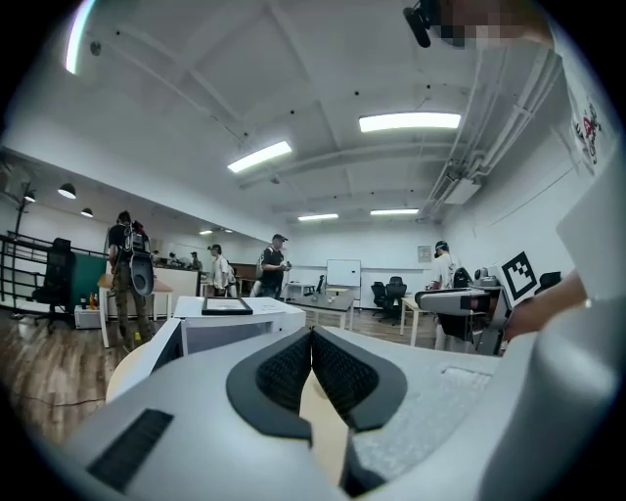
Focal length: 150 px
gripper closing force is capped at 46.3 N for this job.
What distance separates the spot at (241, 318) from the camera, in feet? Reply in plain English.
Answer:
The distance between the lens and the spot at (241, 318) is 1.4 feet.
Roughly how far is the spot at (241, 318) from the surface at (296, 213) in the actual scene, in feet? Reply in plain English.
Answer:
The distance of the spot at (241, 318) from the surface at (296, 213) is about 16.4 feet.
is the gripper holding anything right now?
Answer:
no, there's nothing visible between the black gripper fingers.
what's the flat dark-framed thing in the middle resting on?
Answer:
it's lying on top of the white box-like thing in front of the gripper.
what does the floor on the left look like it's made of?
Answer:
wood or wood-look planks
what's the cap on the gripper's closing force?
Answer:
the closing force is capped at 46.3 N.
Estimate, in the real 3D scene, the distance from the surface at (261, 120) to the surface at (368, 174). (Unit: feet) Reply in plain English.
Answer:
The surface at (368, 174) lies at a distance from the surface at (261, 120) of about 8.4 feet.
